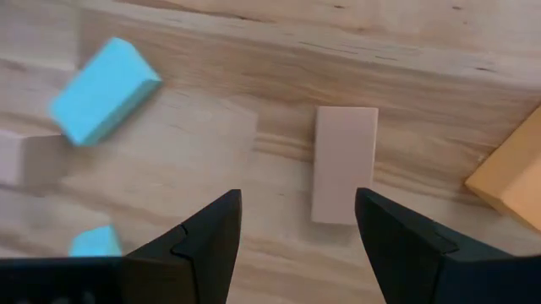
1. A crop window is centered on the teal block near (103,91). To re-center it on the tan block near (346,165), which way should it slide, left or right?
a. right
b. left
a
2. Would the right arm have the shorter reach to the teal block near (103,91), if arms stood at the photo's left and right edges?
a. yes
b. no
b
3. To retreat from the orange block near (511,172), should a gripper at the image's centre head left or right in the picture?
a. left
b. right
a
